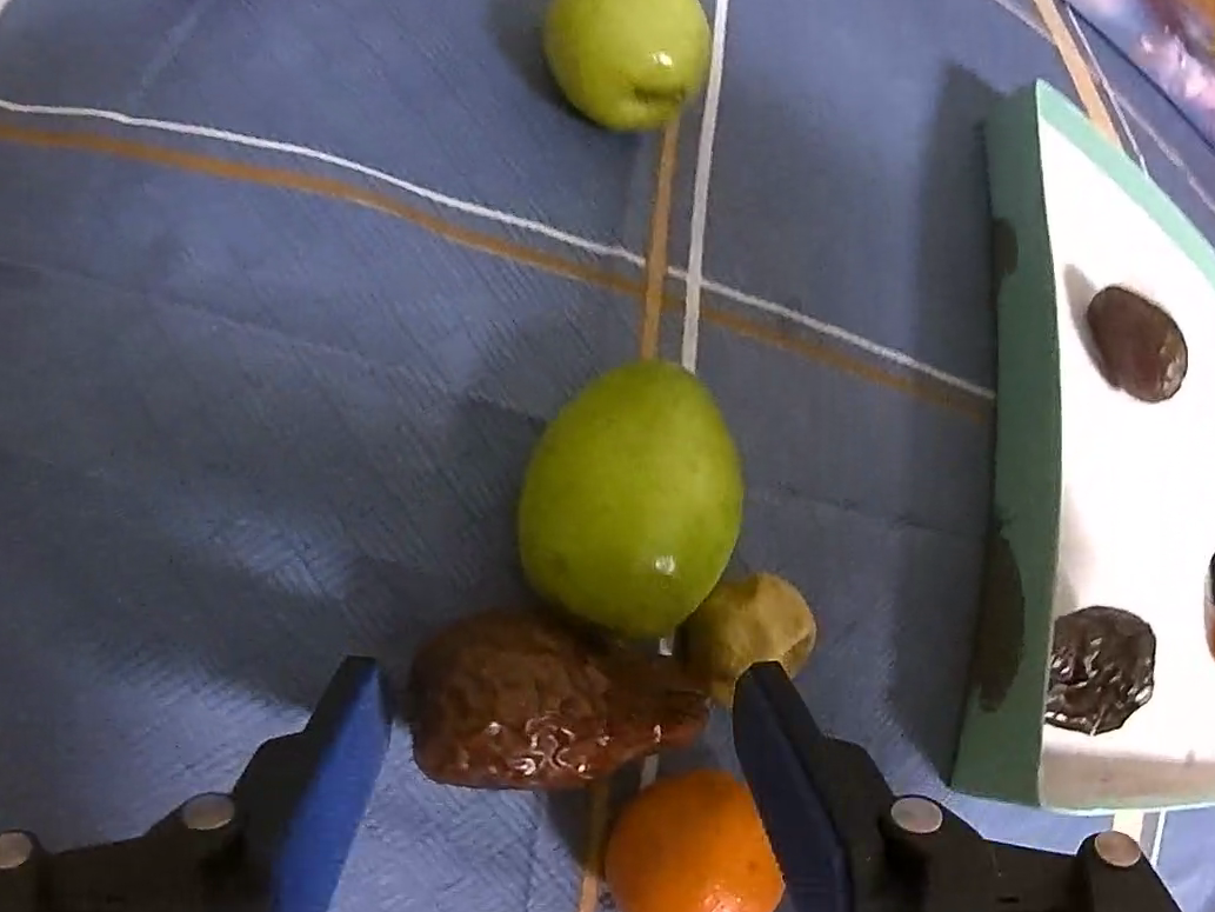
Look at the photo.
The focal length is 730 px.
In the real world, how wide is the dark wrinkled date @ column 516, row 700? [millimeters]
Answer: 27 mm
What depth would a depth sensor at the camera report for the dark wrinkled date @ column 516, row 700?
Options: 60 mm | 104 mm | 179 mm | 308 mm
Answer: 104 mm
In the real world, how wide is the green fruit @ column 634, row 477?
Options: 110 mm | 65 mm | 23 mm | 39 mm
Answer: 39 mm
Estimate the distance that separates the orange @ column 693, row 870 and the green fruit @ column 634, row 477.
Options: 15 mm | 32 mm | 69 mm | 7 mm
Answer: 69 mm
